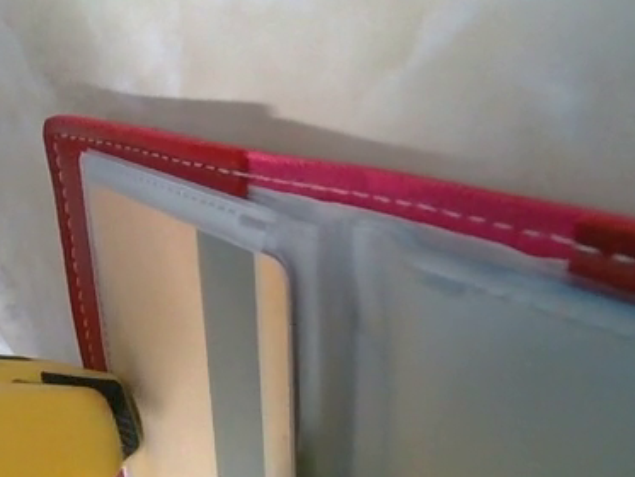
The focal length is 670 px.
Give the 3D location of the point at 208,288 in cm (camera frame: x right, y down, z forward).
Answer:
(-1.6, 0.8, 10.0)

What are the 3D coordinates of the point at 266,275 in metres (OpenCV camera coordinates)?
(-0.007, 0.005, 0.088)

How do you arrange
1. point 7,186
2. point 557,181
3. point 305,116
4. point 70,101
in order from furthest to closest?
point 7,186 > point 70,101 > point 305,116 > point 557,181

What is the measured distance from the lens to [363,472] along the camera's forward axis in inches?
3.33

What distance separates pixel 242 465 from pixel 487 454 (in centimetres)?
4.7

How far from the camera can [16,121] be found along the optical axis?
15.4cm

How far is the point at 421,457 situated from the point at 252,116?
4.8 centimetres

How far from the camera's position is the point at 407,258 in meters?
0.073

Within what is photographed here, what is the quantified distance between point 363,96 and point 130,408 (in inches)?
3.24

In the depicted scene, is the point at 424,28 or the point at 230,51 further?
the point at 230,51

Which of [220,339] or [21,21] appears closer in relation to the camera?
[220,339]

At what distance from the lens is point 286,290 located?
0.085m

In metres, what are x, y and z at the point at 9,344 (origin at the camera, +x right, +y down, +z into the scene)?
(-0.099, 0.034, 0.208)

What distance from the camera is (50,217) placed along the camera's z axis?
6.04 inches

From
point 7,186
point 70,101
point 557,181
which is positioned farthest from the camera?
point 7,186

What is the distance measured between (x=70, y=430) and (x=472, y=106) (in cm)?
7.8

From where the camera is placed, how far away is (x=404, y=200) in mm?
72

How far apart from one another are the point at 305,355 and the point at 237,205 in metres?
0.022

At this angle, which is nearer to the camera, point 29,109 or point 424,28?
point 424,28

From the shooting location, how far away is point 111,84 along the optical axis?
0.116 m

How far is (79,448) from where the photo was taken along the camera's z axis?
10.3 cm

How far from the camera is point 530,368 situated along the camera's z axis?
64 mm

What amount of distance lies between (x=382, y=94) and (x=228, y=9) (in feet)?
0.092
